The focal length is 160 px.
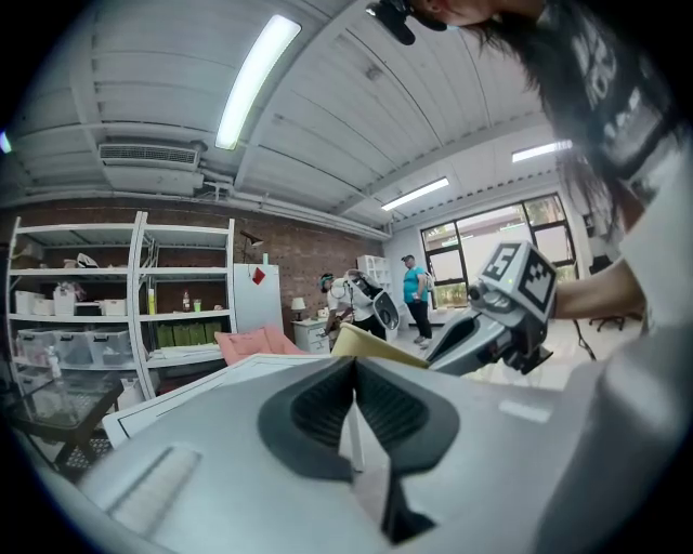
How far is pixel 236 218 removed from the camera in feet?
7.302

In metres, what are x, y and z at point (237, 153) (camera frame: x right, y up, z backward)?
(-1.434, 1.600, -1.569)

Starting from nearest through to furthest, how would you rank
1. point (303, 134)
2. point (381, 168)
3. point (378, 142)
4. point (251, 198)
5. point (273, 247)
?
1. point (303, 134)
2. point (378, 142)
3. point (251, 198)
4. point (381, 168)
5. point (273, 247)

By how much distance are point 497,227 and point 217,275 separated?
5.642 m

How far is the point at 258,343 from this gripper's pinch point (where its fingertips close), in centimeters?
169.7

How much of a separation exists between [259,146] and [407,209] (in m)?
3.469

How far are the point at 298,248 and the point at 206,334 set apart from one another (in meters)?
2.061

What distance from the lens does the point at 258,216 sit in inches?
97.98

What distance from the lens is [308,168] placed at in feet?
7.089

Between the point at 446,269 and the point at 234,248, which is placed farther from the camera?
the point at 446,269

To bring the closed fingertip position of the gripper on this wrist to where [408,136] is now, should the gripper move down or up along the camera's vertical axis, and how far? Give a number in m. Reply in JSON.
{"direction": "up", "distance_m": 1.908}

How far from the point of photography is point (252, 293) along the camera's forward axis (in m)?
1.716

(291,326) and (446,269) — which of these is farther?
(446,269)

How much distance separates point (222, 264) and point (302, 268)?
4.509 feet

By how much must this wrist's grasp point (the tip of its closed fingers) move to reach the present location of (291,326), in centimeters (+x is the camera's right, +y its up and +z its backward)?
(-98.9, -80.8, -256.2)

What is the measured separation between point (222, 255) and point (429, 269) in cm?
467.0

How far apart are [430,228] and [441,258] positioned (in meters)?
0.881

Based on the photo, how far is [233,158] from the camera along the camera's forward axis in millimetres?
1625

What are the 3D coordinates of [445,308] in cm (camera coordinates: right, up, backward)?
(256.8, -86.3, -392.7)

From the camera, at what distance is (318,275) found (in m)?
3.245

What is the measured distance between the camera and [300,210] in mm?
2623

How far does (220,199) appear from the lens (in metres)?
1.900

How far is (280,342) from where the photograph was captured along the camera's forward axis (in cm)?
151.5

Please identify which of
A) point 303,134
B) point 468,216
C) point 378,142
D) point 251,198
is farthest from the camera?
point 468,216

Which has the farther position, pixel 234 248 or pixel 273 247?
pixel 273 247

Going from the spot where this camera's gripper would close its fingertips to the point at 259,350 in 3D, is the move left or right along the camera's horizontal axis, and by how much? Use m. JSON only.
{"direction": "left", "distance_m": 0.871}

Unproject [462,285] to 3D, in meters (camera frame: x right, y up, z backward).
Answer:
(2.956, -0.224, -3.732)
